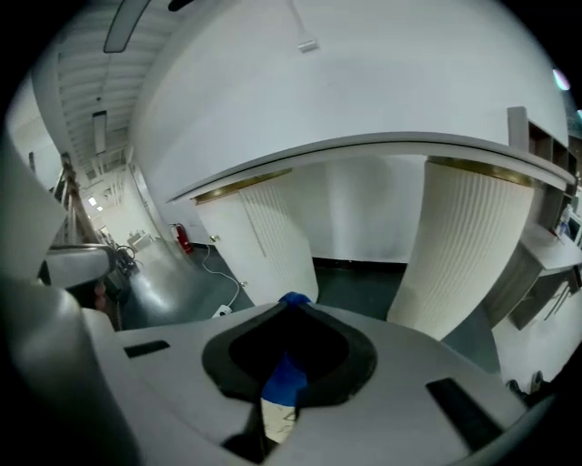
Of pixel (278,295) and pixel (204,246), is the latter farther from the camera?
yes
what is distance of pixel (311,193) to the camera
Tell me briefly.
From the viewpoint of this photo, pixel (311,193) is 29.6 inches away.
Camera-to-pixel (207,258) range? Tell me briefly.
Looking through the camera, pixel (207,258) is about 58.4 inches away.
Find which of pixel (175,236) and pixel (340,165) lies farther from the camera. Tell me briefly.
For pixel (175,236) versus pixel (340,165), the deeper object is pixel (175,236).
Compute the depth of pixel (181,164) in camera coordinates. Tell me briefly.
The estimated depth of pixel (181,164) from the camera is 42.1 inches.
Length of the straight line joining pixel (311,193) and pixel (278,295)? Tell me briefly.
The Euclidean distance from pixel (311,193) to pixel (278,295) measures 22.0 inches.
